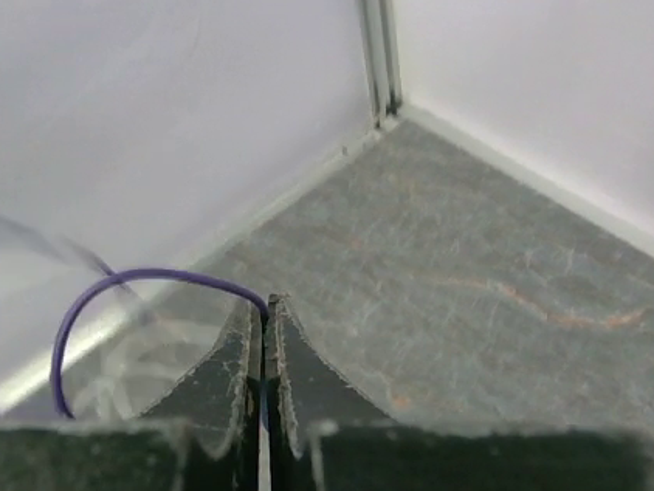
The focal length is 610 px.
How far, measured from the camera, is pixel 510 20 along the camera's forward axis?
0.585m

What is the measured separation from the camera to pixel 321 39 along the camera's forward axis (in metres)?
0.697

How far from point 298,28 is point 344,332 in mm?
337

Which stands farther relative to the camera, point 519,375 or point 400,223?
point 400,223

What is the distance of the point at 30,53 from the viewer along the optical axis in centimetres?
49.4

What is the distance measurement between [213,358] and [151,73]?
1.752 feet

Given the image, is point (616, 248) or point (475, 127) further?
point (475, 127)

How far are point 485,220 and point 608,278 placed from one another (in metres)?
0.126

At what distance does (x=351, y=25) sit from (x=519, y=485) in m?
0.734

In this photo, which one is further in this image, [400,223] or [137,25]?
[400,223]

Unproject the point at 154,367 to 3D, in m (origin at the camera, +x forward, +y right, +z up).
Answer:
(0.592, -0.172, -0.122)

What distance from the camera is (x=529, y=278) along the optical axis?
588mm

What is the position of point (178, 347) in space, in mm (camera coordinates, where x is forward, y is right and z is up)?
(602, -150, -103)

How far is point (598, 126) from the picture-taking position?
0.579 meters

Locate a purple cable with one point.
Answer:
(112, 282)

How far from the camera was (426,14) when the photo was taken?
0.669 metres

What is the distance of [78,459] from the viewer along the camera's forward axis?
32 millimetres

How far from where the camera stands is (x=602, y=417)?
49.7 cm
